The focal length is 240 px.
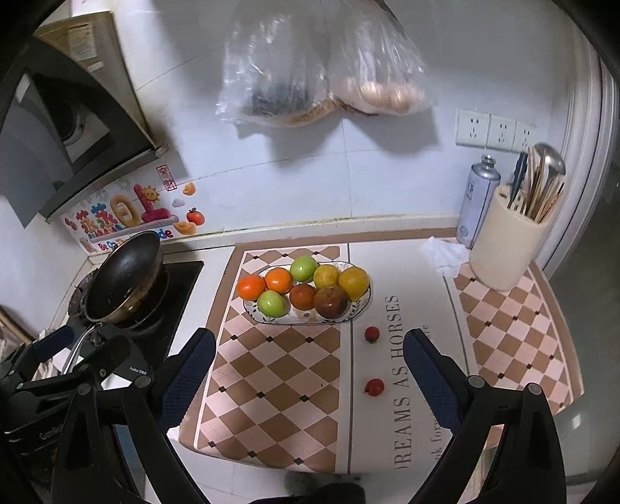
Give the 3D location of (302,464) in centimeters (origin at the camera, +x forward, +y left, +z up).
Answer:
(29.1, 1.0, -32.9)

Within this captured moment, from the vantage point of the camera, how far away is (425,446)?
273 millimetres

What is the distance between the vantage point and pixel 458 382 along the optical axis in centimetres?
6.6

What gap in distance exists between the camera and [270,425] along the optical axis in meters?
0.347

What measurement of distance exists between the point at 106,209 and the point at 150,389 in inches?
35.05

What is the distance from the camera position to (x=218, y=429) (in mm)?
346

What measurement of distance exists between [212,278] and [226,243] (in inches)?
4.97

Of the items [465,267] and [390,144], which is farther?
[465,267]

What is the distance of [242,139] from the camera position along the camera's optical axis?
0.466 m

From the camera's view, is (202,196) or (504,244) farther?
(202,196)

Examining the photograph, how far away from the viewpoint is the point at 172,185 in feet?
1.820

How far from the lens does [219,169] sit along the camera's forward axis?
52.2 centimetres

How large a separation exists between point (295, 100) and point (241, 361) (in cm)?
48.9

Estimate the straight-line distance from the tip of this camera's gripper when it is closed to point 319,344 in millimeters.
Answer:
338

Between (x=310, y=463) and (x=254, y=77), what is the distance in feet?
2.013

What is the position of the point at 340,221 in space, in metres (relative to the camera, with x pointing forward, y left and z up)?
(0.620, -0.082, 0.111)

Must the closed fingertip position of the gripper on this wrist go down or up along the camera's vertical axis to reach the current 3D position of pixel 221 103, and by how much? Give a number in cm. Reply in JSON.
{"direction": "up", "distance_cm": 28.3}

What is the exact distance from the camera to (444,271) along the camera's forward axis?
498 mm

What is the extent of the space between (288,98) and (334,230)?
14.87 inches

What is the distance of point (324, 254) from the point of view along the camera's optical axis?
1.983 ft

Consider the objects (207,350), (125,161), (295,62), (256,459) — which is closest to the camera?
(207,350)

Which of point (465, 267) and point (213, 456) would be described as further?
point (465, 267)

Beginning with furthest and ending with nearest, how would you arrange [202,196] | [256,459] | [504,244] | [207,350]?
1. [202,196]
2. [504,244]
3. [256,459]
4. [207,350]

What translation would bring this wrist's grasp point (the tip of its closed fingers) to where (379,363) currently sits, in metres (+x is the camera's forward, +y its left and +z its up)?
(0.267, -0.128, -0.145)

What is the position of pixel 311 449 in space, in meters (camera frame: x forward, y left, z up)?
(0.309, -0.004, -0.305)

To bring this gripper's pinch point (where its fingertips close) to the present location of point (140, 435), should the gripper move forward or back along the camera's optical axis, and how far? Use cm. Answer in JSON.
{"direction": "back", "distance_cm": 8.8}

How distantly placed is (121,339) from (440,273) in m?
0.869
